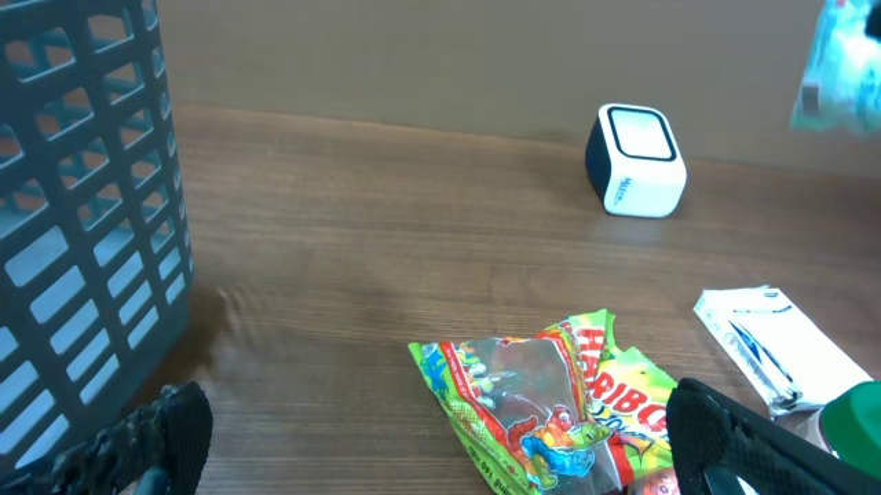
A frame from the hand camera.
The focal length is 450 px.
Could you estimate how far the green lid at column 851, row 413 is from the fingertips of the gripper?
Roughly 0.282 m.
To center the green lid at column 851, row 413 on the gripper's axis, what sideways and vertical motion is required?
Right: 0.229 m / down: 0.119 m.
